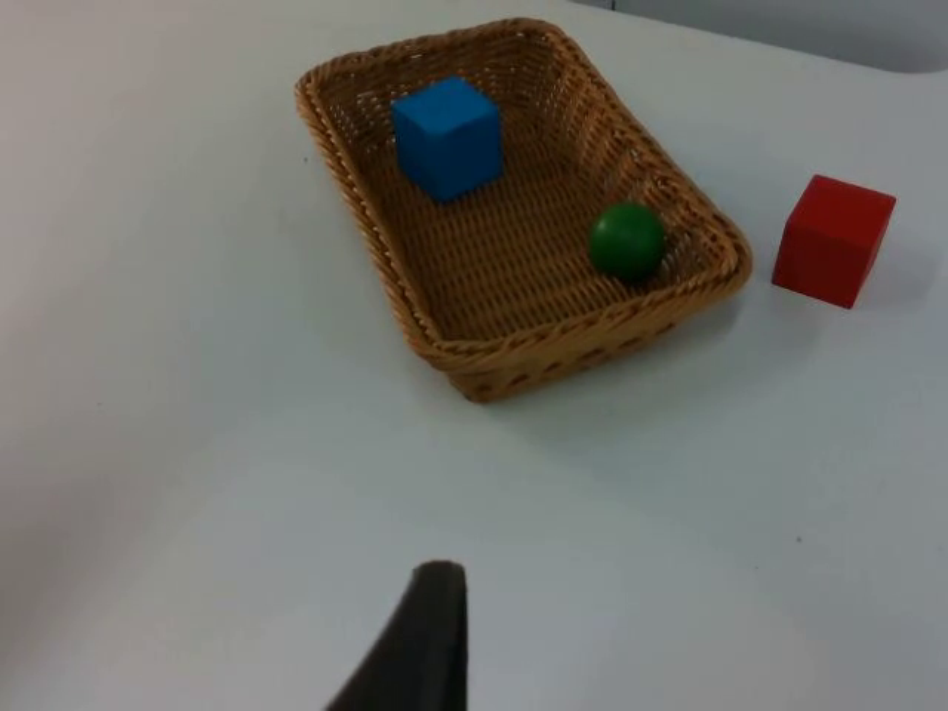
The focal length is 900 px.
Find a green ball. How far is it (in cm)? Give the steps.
Position in the image: (627, 237)
Opposite edges: (627, 203), (627, 282)
Apparent size = 282 - 203 = 79 px
True size ≈ 4.4 cm
Depth = focal length * true size / apparent size = 900 * 4.4 / 79 = 50.1 cm
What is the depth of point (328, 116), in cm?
56.4
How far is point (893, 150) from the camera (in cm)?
61.8
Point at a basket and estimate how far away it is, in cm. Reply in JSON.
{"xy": [501, 302], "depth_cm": 52.3}
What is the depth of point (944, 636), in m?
0.391
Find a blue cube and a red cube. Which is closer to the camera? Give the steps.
Blue cube: at (446, 125), depth ≈ 54.8 cm
Red cube: at (837, 222), depth ≈ 49.6 cm
Depths: 49.6 < 54.8
Closer to the camera: red cube
